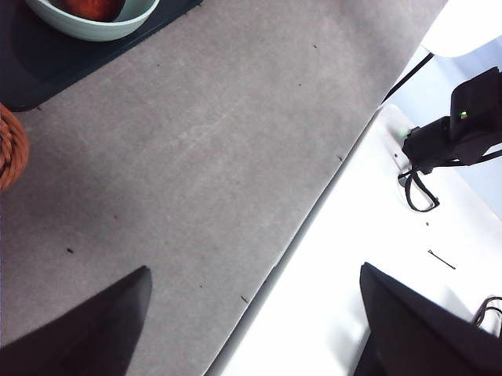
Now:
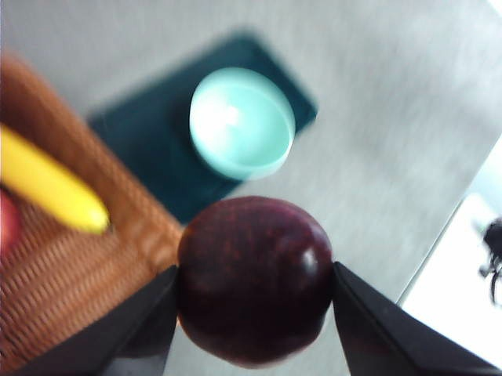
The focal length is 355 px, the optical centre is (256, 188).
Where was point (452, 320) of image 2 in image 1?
[372, 228]
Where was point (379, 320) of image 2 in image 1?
on the gripper
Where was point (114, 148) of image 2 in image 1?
out of view
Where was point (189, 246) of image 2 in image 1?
moved
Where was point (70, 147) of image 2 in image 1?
out of view
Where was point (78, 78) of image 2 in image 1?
out of view
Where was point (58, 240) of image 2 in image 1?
out of view
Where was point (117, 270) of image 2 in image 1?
out of view
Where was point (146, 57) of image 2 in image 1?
out of view
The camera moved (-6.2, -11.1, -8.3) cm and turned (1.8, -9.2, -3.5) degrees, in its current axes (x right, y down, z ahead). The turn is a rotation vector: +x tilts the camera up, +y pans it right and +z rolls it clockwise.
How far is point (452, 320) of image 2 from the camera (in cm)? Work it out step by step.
Same point in image 1: (372, 228)
Lens distortion: small
Corrected for the turn = (372, 228) rotated by (-1.8, 9.2, 3.5) degrees = (437, 252)
Shift in y = 252 - 320 = -68 px
Pixels from centre = 252 - 188 = 64 px
Depth = (focal length × move down - pixels from centre × move ahead) / shift = (355 × (-11.1) - 64 × (-8.3)) / (-68) = (-3940.5 - (-531.2)) / (-68) = -3409.3 / (-68) = 50.1 cm
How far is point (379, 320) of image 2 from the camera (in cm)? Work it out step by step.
Same point in image 1: it moves with the camera, so can't triangulate
Estimated depth ≈ 8.3 cm
